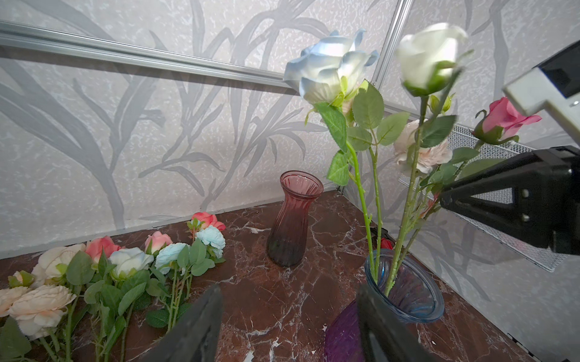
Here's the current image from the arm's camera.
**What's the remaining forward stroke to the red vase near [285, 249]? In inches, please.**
12 in.

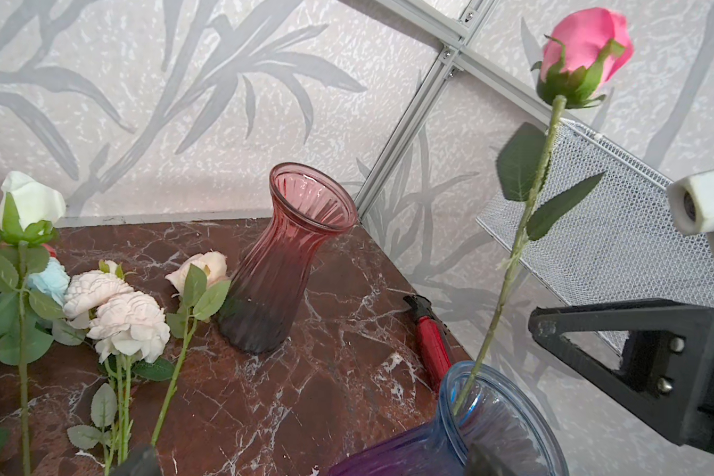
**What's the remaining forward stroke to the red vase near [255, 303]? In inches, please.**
11 in.

